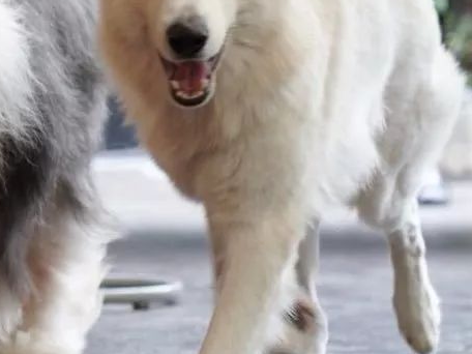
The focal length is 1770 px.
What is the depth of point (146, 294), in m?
5.676
